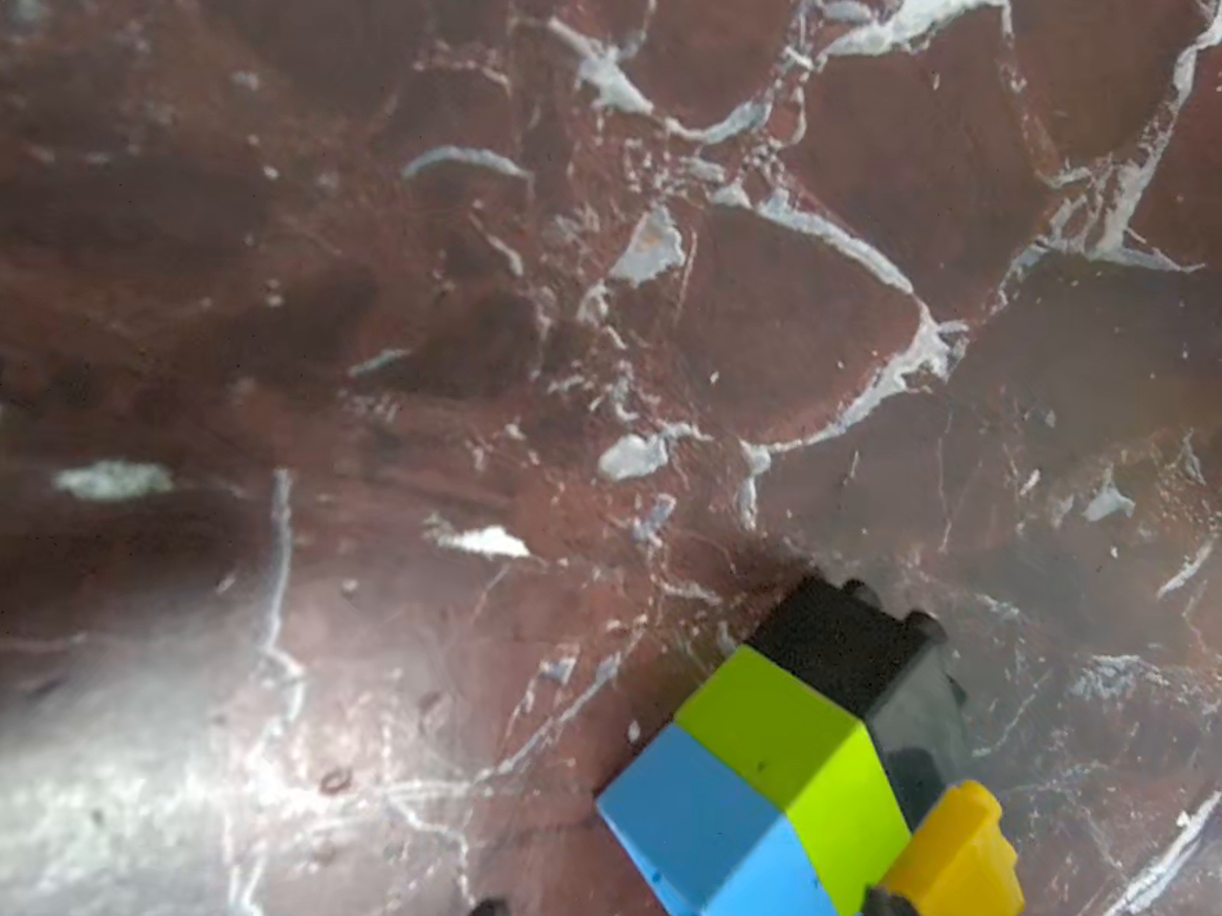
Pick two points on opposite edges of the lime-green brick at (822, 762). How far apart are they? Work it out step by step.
Actual size ≈ 1.9 cm
Opposite edges: (774, 803), (864, 727)
Size in the image = √((864 − 774)² + (803 − 727)²) = 118 px
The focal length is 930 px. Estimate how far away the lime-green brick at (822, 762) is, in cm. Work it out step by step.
Depth = focal length × actual size / size in the image = 930 × 1.9 / 118 = 15.0 cm
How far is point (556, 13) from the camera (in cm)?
13.1
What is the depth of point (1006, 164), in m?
0.197
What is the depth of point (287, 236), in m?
0.115
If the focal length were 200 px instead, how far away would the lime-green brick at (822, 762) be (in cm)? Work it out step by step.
Depth = focal length × actual size / size in the image = 200 × 1.9 / 118 = 3.2 cm
